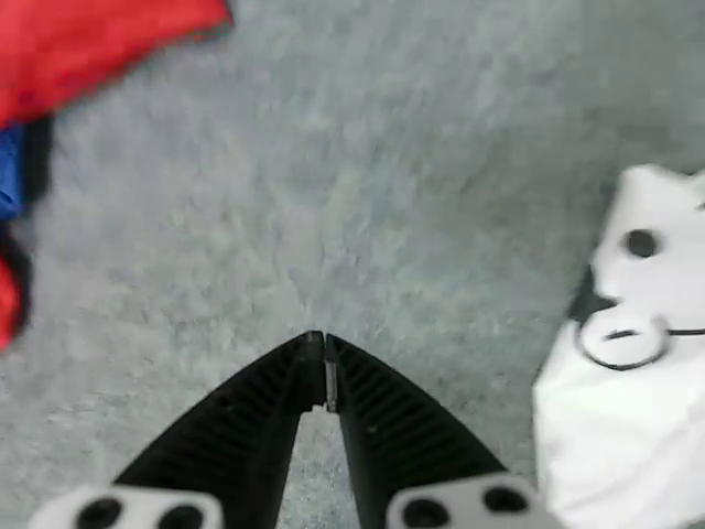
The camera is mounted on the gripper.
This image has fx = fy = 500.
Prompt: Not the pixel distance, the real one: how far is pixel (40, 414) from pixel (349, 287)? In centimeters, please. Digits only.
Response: 13.9

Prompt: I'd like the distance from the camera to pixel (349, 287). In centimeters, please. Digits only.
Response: 18.7

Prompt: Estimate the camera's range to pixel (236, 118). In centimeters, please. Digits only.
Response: 17.1

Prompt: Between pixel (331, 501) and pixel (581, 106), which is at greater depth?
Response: pixel (331, 501)

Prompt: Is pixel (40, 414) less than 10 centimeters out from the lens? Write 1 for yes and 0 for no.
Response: 0

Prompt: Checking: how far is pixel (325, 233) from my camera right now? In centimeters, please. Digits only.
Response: 18.1

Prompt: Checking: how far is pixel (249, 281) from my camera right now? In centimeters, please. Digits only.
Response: 18.7

